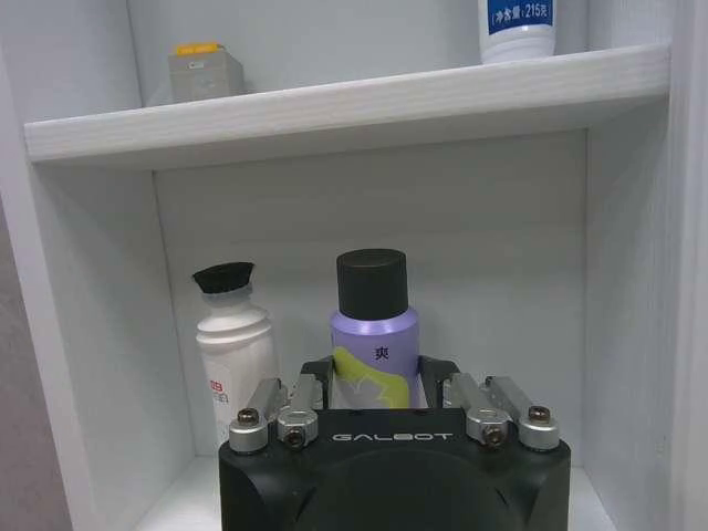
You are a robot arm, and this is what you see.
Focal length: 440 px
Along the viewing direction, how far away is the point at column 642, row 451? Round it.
7in
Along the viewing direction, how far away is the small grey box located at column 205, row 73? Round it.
9in
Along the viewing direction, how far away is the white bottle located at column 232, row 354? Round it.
8in
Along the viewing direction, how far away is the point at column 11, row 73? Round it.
7in
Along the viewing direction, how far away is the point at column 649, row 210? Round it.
7in
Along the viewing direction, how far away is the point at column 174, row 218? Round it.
11in
